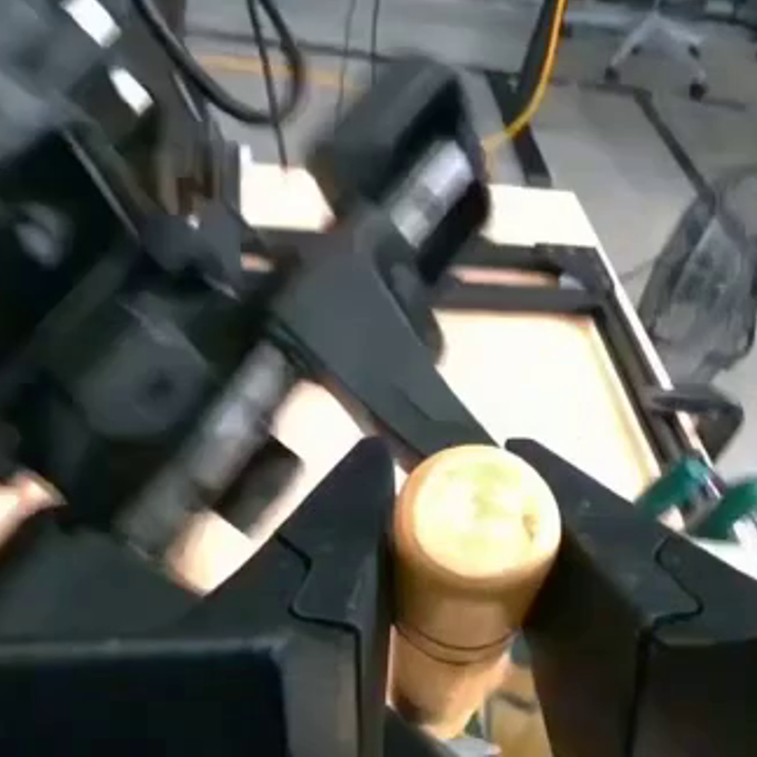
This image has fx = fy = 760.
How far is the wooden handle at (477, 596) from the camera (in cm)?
8.4
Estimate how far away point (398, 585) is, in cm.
8.4
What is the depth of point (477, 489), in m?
0.082
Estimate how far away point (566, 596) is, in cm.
7.5
